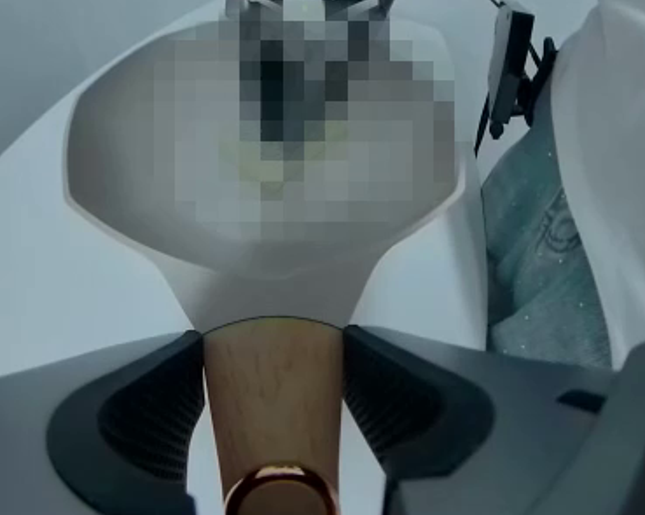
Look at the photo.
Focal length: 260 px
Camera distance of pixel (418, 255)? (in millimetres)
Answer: The depth is 241 millimetres.
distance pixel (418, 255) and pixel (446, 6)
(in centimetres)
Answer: Looks like 73 centimetres.
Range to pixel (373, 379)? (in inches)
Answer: Approximately 3 inches.
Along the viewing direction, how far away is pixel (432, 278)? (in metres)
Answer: 0.23 metres, roughly.
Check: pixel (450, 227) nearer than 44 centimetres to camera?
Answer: Yes.
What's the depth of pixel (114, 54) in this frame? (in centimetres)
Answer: Depth: 71 centimetres.
